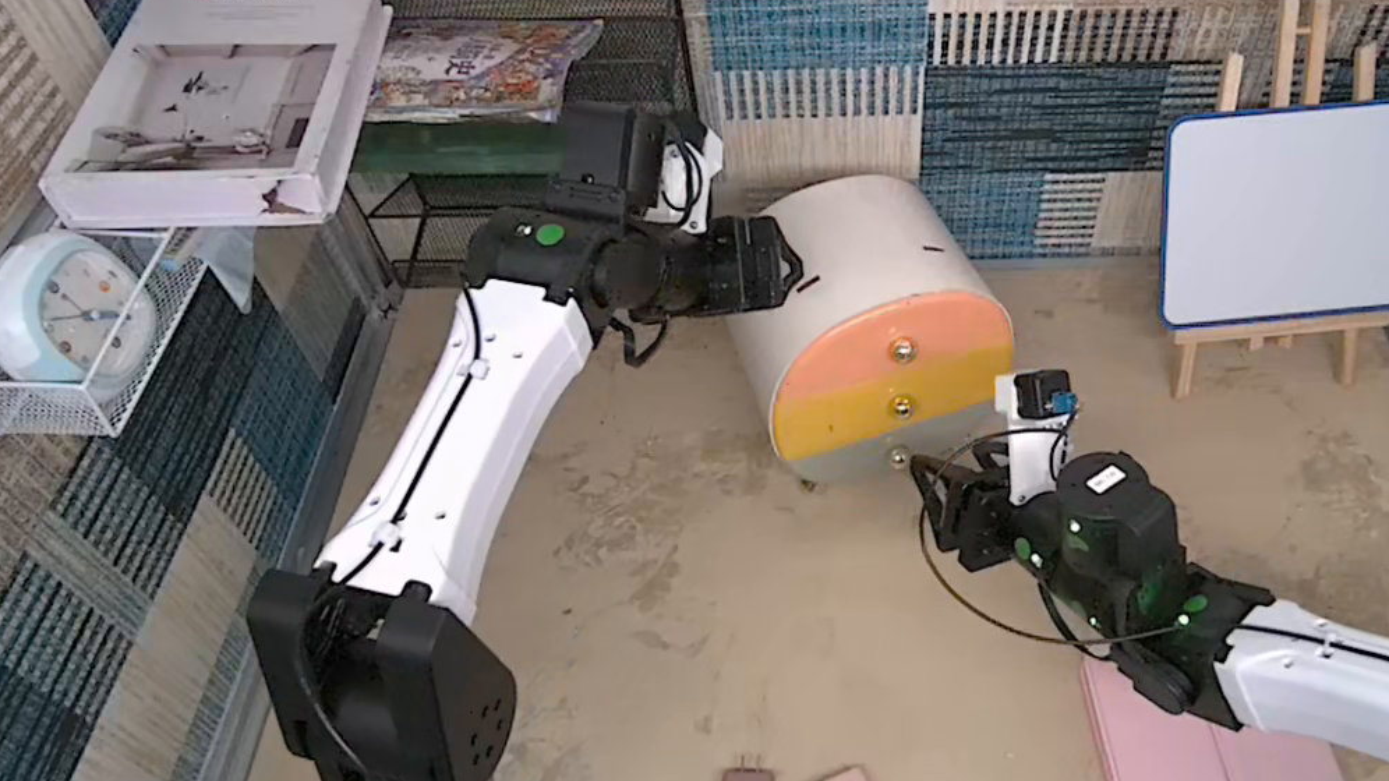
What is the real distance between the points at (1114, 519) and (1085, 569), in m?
0.05
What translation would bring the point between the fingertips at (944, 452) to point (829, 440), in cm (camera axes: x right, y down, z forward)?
-9.3, -0.3, 10.3
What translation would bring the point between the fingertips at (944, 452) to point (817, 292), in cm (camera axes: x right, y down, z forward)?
-10.2, -13.0, 4.8
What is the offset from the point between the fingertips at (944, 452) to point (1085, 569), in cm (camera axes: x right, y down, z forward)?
7.2, 5.9, -17.6
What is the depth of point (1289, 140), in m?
1.01
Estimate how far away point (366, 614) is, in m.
0.50
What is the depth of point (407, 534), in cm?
48.9
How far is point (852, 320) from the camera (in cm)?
85.5
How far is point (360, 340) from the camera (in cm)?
123.6
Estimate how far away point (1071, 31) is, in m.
1.05
